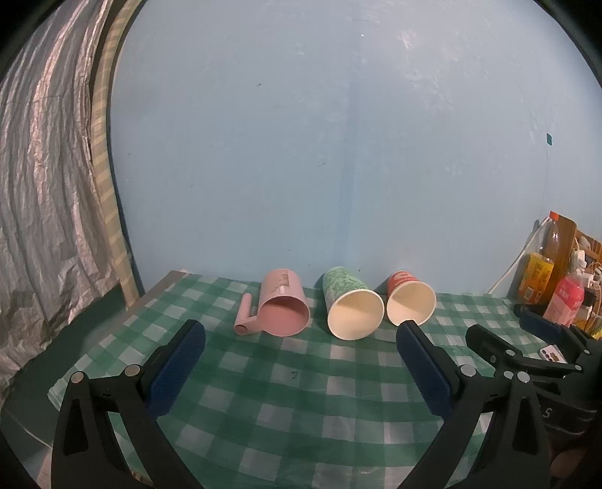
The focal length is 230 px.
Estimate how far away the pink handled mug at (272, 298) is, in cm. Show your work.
Real size ≈ 10.3 cm
Edges: (271, 334), (274, 270)
Apparent size = √((274 - 271)² + (334 - 270)²) = 64 px
Depth = focal length · real size / apparent size = 230 · 10.3 / 64 = 37.0 cm
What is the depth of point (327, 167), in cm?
38.5
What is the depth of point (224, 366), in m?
0.262
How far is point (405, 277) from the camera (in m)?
0.386
